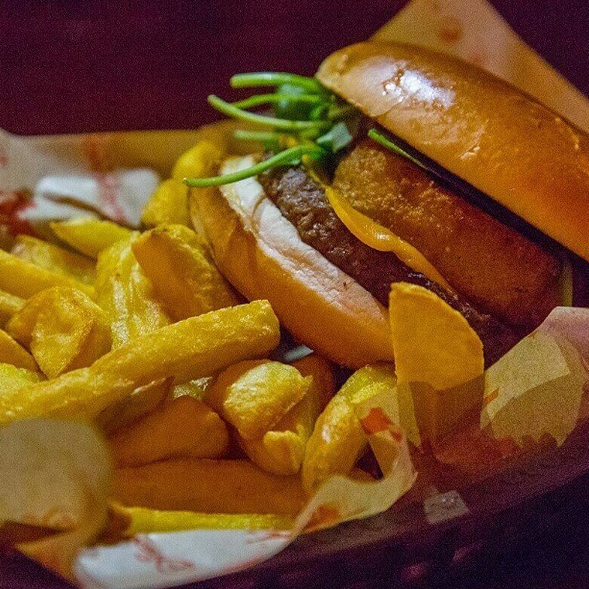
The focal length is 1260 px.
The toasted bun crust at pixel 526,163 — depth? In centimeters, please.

Around 29.6cm.

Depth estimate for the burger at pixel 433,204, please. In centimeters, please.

The camera is 29.9cm from the burger at pixel 433,204.

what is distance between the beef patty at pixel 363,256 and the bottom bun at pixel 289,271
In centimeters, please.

That's roughly 1.8cm.

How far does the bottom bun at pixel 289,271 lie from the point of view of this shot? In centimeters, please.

The bottom bun at pixel 289,271 sits about 30.1cm away.

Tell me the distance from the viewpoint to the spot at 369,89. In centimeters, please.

That's 32.5cm.

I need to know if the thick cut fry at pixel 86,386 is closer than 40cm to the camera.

yes

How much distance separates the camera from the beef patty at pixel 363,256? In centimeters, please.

29.6cm or so.

